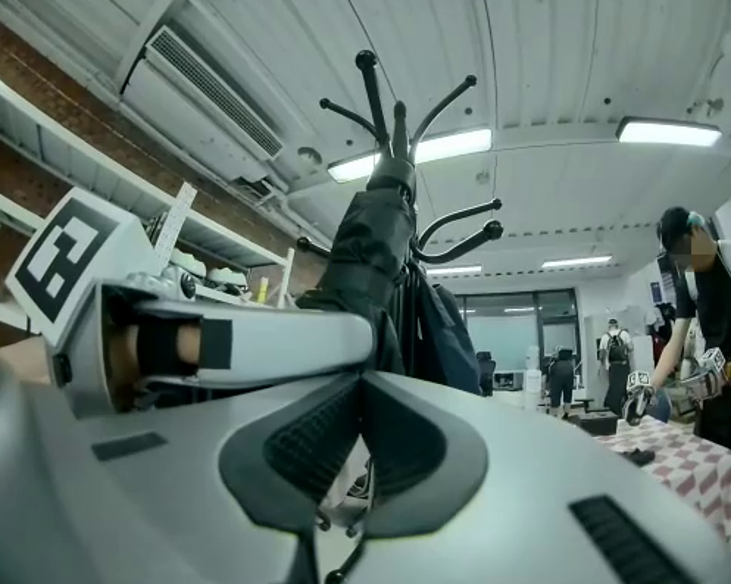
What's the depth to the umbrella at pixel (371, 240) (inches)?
4.6 in
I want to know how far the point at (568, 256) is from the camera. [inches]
109.2 in
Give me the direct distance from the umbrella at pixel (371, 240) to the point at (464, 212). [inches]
12.0 in
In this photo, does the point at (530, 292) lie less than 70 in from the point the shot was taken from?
No
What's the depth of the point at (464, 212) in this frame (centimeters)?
34.7 cm
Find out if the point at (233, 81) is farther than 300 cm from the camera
No
